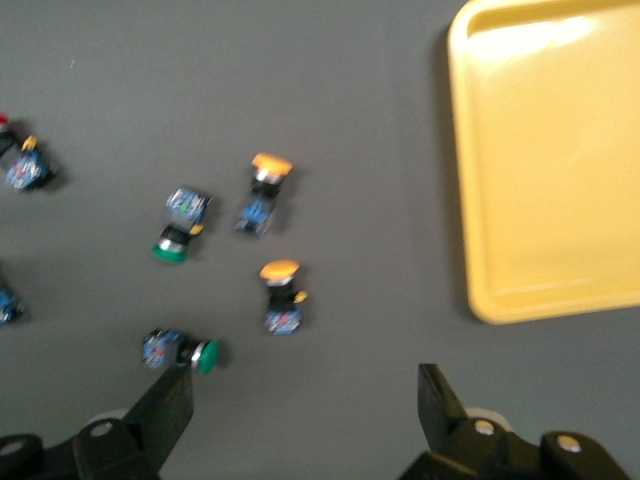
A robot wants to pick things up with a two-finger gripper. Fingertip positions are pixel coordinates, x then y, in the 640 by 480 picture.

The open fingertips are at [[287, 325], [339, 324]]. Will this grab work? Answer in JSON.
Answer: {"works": false, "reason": "finger_hits_object"}

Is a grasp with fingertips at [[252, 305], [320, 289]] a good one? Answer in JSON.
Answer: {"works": true}

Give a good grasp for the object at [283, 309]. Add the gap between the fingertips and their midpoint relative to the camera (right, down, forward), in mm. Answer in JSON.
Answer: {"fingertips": [[260, 296], [313, 291]], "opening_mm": 62, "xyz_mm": [-41, 61, 447]}

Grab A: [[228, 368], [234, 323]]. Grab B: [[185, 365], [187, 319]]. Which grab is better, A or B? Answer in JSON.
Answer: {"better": "B", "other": "misses"}

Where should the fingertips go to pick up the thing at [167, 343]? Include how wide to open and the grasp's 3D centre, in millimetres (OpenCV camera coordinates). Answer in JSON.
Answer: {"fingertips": [[177, 362], [184, 327]], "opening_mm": 46, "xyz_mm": [-167, 122, 453]}

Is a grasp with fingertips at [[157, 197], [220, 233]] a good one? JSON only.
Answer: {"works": true}

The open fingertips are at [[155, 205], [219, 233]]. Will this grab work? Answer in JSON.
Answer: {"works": true}

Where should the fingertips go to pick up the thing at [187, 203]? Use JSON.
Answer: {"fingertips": [[163, 215], [210, 234]]}

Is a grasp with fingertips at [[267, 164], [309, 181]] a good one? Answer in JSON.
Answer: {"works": false, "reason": "finger_hits_object"}

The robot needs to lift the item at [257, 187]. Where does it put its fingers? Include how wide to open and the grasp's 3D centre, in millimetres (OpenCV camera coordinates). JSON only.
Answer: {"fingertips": [[244, 188], [285, 204]], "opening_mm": 48, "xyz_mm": [-63, -49, 424]}

